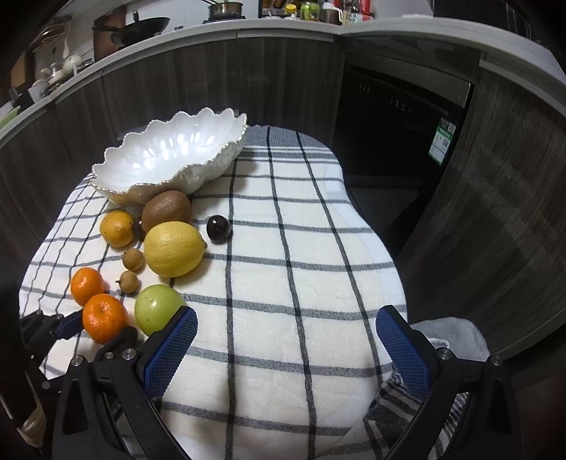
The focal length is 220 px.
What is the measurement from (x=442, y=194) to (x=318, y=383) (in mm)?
375

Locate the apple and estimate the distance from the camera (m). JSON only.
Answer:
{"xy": [158, 309], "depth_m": 0.136}

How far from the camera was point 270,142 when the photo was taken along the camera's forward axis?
1.329 feet

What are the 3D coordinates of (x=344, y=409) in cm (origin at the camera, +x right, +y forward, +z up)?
(4.5, 12.8, -12.8)

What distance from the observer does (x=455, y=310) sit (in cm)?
30.1

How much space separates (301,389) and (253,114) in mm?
891

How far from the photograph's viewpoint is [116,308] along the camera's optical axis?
13.6cm

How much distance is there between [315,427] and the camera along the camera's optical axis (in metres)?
0.119

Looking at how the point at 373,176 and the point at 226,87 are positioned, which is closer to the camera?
the point at 373,176

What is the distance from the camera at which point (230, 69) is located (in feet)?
1.949

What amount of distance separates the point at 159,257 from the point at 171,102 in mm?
817

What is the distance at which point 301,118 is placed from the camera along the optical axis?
796mm

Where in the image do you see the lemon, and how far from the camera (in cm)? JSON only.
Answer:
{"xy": [174, 248], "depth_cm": 17.4}

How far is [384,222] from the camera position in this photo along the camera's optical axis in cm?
56.4

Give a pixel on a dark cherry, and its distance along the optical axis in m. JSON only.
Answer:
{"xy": [218, 229], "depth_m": 0.224}

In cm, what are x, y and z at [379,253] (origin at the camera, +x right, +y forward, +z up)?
(10.5, 23.3, -1.1)

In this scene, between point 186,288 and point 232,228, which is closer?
point 186,288

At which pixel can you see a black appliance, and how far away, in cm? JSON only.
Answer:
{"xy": [400, 117], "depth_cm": 39.3}

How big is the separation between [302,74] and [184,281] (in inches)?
32.62

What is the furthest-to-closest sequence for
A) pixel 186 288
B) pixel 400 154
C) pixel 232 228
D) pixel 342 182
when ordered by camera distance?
1. pixel 400 154
2. pixel 342 182
3. pixel 232 228
4. pixel 186 288

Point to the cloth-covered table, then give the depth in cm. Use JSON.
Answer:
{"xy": [301, 248], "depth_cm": 23.3}

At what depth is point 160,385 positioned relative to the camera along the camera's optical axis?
6.2 cm
